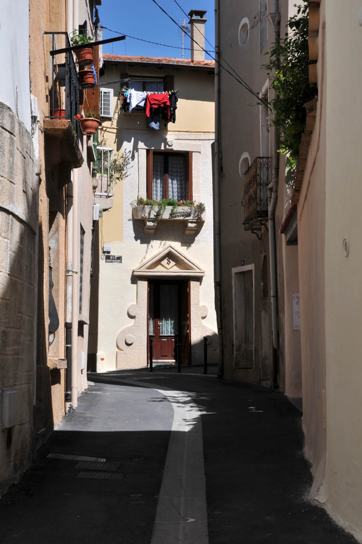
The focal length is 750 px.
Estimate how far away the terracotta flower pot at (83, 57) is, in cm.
1169.5
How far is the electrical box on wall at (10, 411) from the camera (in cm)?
596.9
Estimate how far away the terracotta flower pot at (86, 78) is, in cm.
1157.8
